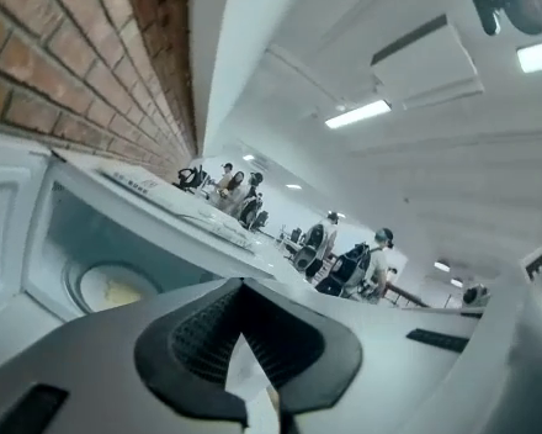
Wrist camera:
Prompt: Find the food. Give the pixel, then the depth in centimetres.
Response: (118,292), 28.0 cm

